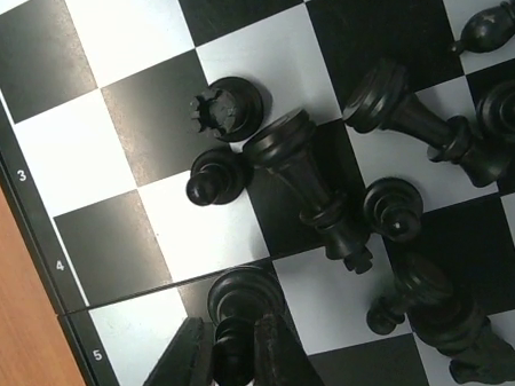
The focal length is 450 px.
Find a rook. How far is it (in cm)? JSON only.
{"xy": [232, 109], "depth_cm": 10.0}
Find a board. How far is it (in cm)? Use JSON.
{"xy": [118, 14], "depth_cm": 12.7}
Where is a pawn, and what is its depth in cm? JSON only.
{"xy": [218, 180], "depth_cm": 11.2}
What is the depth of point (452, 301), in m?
0.113
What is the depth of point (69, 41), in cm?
13.1
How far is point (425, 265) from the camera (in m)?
0.116
